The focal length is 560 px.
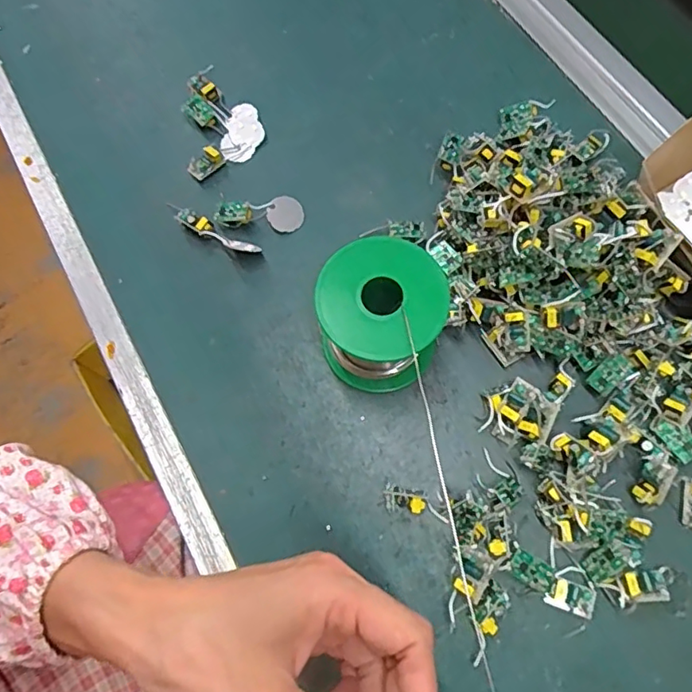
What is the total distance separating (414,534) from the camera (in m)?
0.32

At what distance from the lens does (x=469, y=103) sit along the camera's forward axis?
0.41 m

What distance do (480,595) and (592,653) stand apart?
0.06 m

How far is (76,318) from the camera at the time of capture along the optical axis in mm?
1112

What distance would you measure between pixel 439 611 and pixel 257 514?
4.40 inches

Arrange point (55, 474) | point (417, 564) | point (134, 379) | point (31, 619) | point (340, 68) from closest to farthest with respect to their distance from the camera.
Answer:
point (31, 619) < point (55, 474) < point (417, 564) < point (134, 379) < point (340, 68)

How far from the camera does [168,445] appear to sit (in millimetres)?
343

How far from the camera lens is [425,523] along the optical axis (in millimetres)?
325

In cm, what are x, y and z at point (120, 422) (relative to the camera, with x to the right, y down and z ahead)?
(-39.2, 13.1, 99.9)

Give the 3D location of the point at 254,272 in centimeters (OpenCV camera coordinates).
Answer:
(-6.1, -5.0, 37.4)

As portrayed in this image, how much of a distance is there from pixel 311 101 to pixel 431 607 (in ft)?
1.16

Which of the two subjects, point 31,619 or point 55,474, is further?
point 55,474

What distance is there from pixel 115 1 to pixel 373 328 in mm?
378

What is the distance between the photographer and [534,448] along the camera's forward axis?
31.4cm

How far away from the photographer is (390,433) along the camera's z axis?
33.9 centimetres

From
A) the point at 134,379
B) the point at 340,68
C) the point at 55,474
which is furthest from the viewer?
the point at 340,68

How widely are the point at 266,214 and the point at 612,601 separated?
1.002 feet

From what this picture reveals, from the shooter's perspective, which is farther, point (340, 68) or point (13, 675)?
point (340, 68)

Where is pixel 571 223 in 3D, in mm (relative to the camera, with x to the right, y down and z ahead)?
(123, -68, 301)

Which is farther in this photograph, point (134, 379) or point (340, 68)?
point (340, 68)

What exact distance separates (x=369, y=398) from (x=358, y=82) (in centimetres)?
24.6

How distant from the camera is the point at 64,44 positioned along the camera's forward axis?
440 millimetres

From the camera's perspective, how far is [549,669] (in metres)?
0.30
